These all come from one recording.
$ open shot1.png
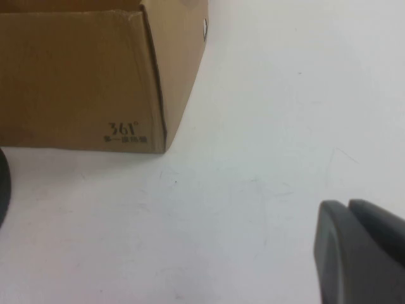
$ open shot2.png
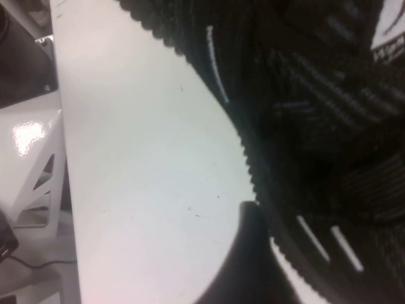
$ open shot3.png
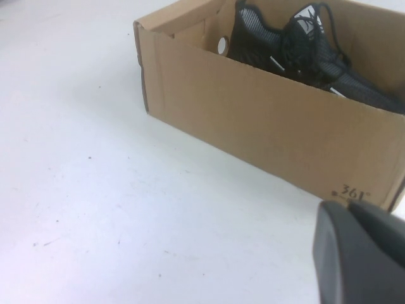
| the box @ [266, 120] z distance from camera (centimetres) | 39.0 |
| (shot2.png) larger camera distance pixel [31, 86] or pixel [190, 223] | pixel [31, 86] |
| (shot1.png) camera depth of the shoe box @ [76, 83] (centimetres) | 28.4 |
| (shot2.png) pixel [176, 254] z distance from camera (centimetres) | 37.4 |
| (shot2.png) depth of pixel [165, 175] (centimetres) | 40.7 |
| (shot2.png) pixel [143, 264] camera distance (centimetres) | 37.9 |
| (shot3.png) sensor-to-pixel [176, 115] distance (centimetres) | 49.4 |
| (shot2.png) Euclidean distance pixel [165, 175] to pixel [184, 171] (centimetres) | 2.1 |
